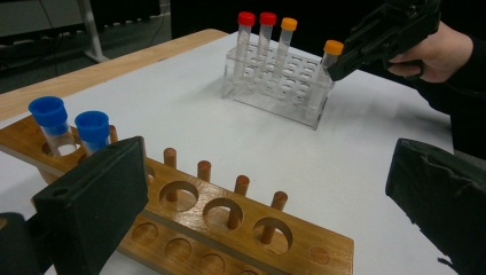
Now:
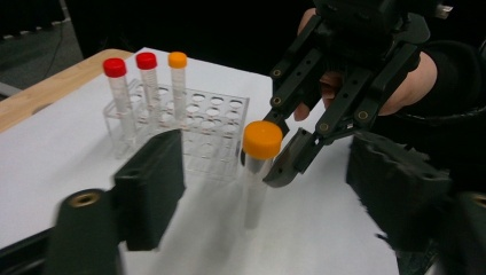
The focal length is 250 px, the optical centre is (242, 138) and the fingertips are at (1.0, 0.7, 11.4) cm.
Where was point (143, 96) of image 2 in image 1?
[253, 51]
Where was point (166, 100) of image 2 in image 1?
[271, 56]
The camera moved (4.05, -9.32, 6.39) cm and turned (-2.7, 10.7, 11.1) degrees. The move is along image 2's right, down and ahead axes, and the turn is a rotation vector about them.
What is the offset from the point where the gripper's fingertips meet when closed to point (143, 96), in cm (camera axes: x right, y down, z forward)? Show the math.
Match in image 1: (253, 51)
Lens distortion: small
Corrected for the turn = (253, 51) rotated by (2.7, -10.7, -11.1) degrees = (187, 40)
Parallax in y = 40 - 96 = -56 px
Pixels from centre = 40 - 138 = -98 px
Depth = (focal length * move down - pixels from centre * move ahead) / parallax = (250 * (-9.32) - (-98) * 6.39) / (-56) = (-2330 - (-626.22)) / (-56) = -1703.78 / (-56) = 30.4 cm
Right of the camera = (x - centre x) * depth / focal length = (143 - 242) * 30.4 / 250 = -12.0 cm
Down from the camera = (y - centre y) * depth / focal length = (96 - 138) * 30.4 / 250 = -5.1 cm
From the fingertips = (right, down, depth) - fingertips = (-12.0, -5.1, 30.4) - (1.0, 0.7, 11.4) = (-13.0, -5.8, 19.0) cm
Between the fingers? no
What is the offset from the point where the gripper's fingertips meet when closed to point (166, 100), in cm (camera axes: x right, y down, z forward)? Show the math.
Match in image 1: (271, 56)
Lens distortion: small
Corrected for the turn = (271, 56) rotated by (2.7, -10.7, -11.1) degrees = (207, 43)
Parallax in y = 43 - 100 = -57 px
Pixels from centre = 43 - 138 = -95 px
Depth = (focal length * move down - pixels from centre * move ahead) / parallax = (250 * (-9.32) - (-95) * 6.39) / (-57) = (-2330 - (-607.05)) / (-57) = -1722.95 / (-57) = 30.2 cm
Right of the camera = (x - centre x) * depth / focal length = (166 - 242) * 30.2 / 250 = -9.2 cm
Down from the camera = (y - centre y) * depth / focal length = (100 - 138) * 30.2 / 250 = -4.6 cm
From the fingertips = (right, down, depth) - fingertips = (-9.2, -4.6, 30.2) - (1.0, 0.7, 11.4) = (-10.2, -5.3, 18.8) cm
Between the fingers? no
